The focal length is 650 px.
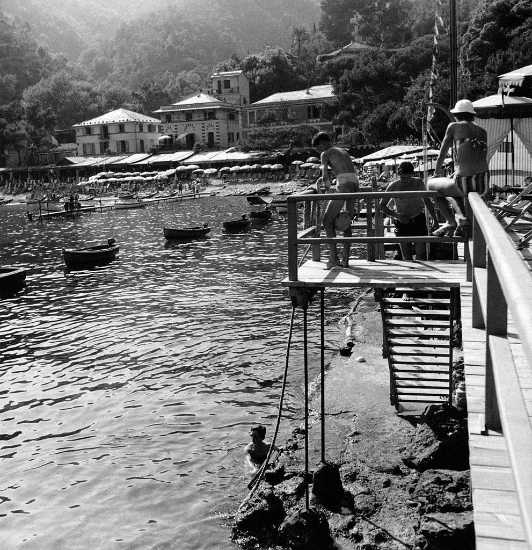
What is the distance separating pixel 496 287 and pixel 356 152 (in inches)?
2600

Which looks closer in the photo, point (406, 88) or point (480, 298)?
point (480, 298)

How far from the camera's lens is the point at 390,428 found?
9852 millimetres

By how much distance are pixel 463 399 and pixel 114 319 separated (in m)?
12.5

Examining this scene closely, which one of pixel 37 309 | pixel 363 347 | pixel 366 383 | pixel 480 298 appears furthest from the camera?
pixel 37 309

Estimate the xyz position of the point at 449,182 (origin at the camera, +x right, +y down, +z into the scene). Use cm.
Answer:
(207, -104, 730)

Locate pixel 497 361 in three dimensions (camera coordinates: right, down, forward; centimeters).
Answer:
(97, 36, 273)

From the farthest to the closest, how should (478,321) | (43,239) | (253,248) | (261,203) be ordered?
(261,203) > (43,239) > (253,248) > (478,321)

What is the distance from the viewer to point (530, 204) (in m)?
10.6

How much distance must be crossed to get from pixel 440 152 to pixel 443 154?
0.11m

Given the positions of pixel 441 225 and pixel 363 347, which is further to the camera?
pixel 363 347

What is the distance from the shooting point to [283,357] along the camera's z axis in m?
15.0

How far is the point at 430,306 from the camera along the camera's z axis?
30.1ft

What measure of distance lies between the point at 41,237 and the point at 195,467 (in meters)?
35.4

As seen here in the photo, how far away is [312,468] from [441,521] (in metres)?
2.69

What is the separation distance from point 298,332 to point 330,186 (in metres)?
8.75

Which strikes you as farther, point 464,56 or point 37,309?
point 464,56

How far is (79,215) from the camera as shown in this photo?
57188 millimetres

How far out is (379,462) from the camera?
8.89 meters

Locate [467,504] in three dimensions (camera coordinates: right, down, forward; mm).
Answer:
(2142, 2441, 6887)

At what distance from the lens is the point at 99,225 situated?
157 ft

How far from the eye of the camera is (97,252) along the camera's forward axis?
29.1 metres

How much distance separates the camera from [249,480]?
31.6 feet
